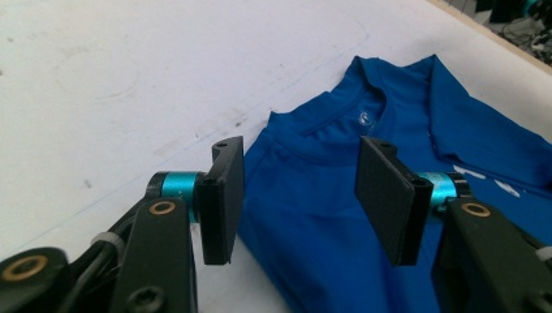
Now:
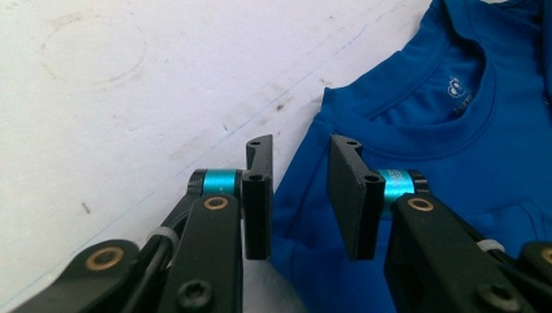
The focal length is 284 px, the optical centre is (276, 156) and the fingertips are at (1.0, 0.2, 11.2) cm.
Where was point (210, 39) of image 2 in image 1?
[188, 73]
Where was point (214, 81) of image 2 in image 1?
[190, 103]
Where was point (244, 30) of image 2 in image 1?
[215, 69]
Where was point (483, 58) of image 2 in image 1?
[385, 100]
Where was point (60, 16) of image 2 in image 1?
[71, 47]
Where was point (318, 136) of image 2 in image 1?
[262, 143]
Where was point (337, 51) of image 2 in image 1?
[283, 89]
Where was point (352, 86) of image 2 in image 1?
[291, 113]
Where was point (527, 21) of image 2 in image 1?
[421, 78]
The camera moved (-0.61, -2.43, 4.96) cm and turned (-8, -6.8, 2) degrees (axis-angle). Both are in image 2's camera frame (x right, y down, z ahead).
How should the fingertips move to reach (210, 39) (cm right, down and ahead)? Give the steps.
Same point in image 1: (188, 73)
Lens distortion: small
Corrected for the turn = (188, 73) rotated by (8, 6.8, -2) degrees = (217, 34)
Disparity in x = 217 - 210 = 7 px, too small to triangulate
Depth ≈ 16.1 cm
Right of the camera = (x - centre x) × depth / focal length = (210 - 276) × 16.1 / 284 = -3.7 cm
Down from the camera = (y - centre y) × depth / focal length = (39 - 156) × 16.1 / 284 = -6.6 cm
From the fingertips = (right, down, depth) - fingertips = (-3.7, -6.6, 16.1) - (1.0, 0.2, 11.2) = (-4.7, -6.8, 4.9) cm
Between the fingers? no
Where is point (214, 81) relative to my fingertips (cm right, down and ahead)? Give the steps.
Same point in image 1: (190, 103)
Lens distortion: small
Corrected for the turn = (190, 103) rotated by (8, 6.8, -2) degrees = (221, 65)
Disparity in y = 65 - 81 = -16 px
Pixels from centre = 65 - 156 = -91 px
Depth = (focal length × move down - pixels from centre × move ahead) / disparity = (284 × (-2.43) - (-91) × 4.96) / (-16) = (-690.12 - (-451.36)) / (-16) = -238.76 / (-16) = 14.9 cm
Right of the camera = (x - centre x) × depth / focal length = (214 - 276) × 14.9 / 284 = -3.3 cm
Down from the camera = (y - centre y) × depth / focal length = (81 - 156) × 14.9 / 284 = -3.9 cm
From the fingertips = (right, down, depth) - fingertips = (-3.3, -3.9, 14.9) - (1.0, 0.2, 11.2) = (-4.3, -4.1, 3.7) cm
Between the fingers? no
